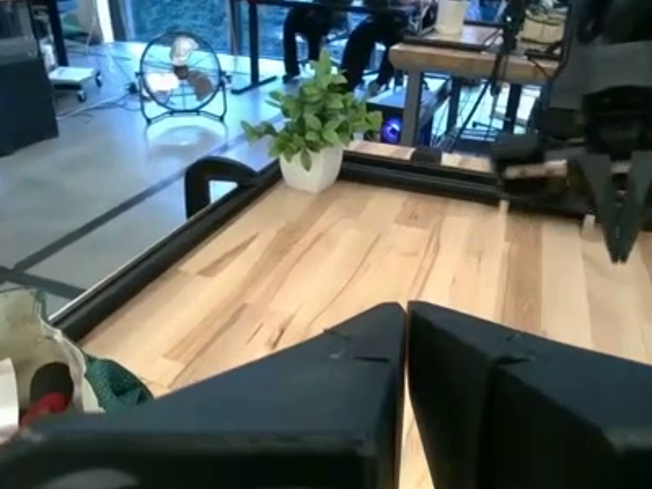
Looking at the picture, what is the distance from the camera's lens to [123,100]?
13.986 ft

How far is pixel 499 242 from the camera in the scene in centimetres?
61.1

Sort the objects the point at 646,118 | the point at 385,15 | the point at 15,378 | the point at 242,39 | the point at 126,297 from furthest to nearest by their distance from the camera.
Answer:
the point at 242,39 → the point at 385,15 → the point at 126,297 → the point at 646,118 → the point at 15,378

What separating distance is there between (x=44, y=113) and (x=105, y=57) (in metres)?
1.36

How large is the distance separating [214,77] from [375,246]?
3.52m

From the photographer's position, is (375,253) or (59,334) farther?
(375,253)

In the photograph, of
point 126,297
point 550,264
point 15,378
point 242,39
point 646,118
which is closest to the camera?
point 15,378

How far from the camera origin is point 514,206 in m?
0.69

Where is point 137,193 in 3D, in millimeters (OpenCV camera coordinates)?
(-994, -274, 2858)

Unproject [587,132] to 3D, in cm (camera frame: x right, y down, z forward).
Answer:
(19.0, -8.1, 37.0)

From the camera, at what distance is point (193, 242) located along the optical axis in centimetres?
58.3

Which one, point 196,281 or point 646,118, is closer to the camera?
point 646,118

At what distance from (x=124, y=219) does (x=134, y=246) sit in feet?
0.97

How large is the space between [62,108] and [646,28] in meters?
4.44

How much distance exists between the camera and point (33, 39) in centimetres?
347.5

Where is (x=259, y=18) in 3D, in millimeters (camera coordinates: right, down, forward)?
(-525, -1817, 4246)

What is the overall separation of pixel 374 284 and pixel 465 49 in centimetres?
165.3

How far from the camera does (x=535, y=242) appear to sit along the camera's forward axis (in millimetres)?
612

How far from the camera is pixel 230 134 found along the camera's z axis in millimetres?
3768

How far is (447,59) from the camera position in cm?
186.6

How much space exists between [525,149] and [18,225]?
261.0 cm

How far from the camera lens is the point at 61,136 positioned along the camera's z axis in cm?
361.7
